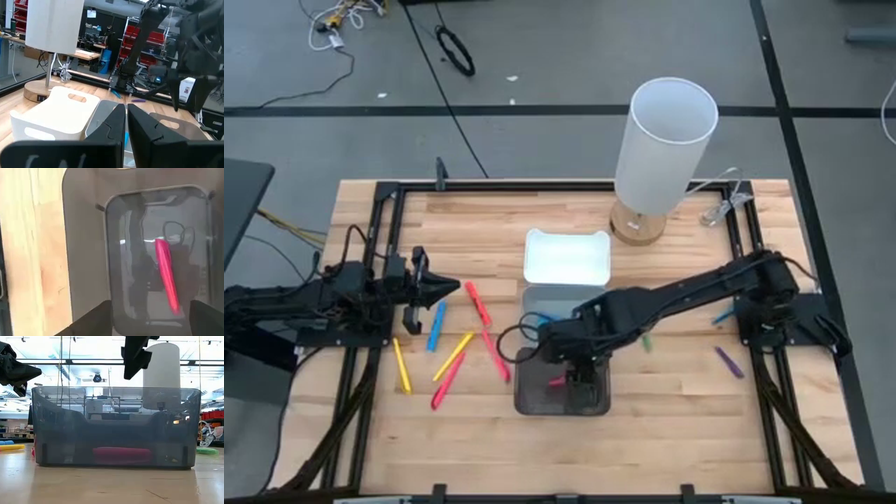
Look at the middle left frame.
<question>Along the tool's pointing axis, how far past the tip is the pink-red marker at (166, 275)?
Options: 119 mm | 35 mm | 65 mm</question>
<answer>119 mm</answer>
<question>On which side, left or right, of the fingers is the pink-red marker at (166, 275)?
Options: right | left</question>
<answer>right</answer>
